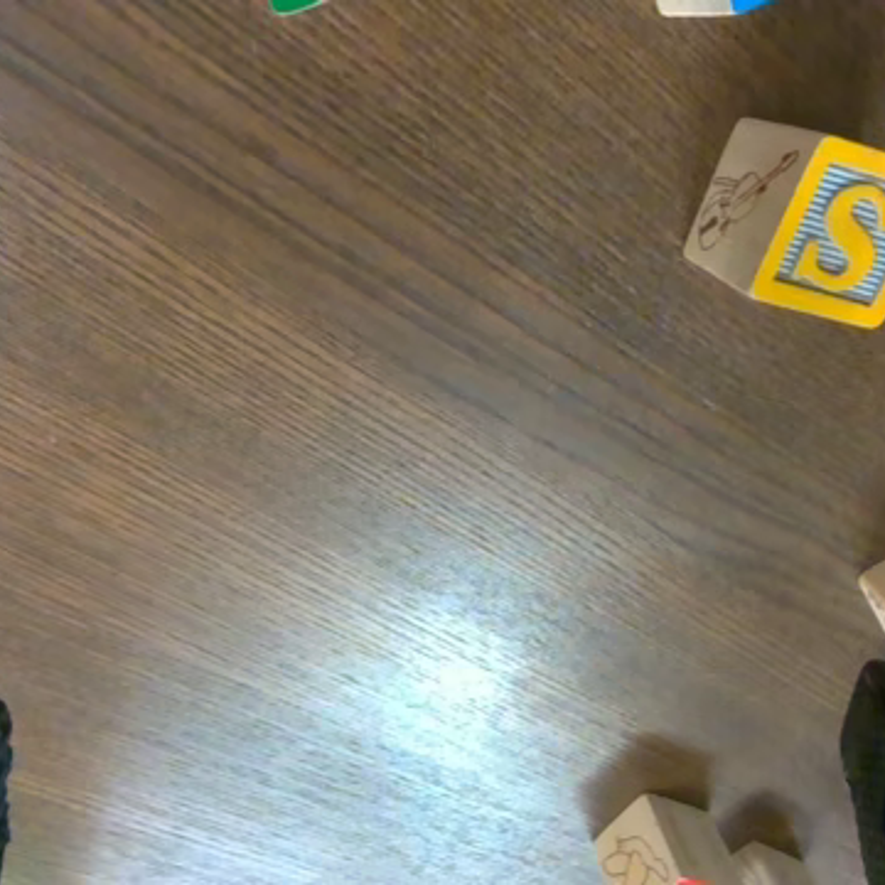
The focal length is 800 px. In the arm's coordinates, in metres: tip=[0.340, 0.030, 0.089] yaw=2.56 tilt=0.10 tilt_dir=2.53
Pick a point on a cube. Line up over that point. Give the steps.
Cube: pixel (824, 210)
Where the gripper would land: (357, 398)
Offset right in the picture ≈ 0.083 m
Offset up in the picture ≈ 0.047 m
Picture right, in the arm's axes = (cos(yaw), sin(yaw)) = (cos(2.56), sin(2.56)) = (-0.836, 0.549)
Picture up, in the arm's axes = (-sin(yaw), cos(yaw)) = (-0.549, -0.836)
Move = offset right × picture right + offset up × picture up = 0.083 × (-0.836, 0.549) + 0.047 × (-0.549, -0.836) = (-0.095, 0.006) m
Target = tip + move = (0.340, 0.030) + (-0.095, 0.006) = (0.245, 0.036) m
Distance to move = √((-0.095)² + 0.006²) = 0.095 m
Lined up before the move (within 0.02 m)? 0.095 ≥ 0.02, so no
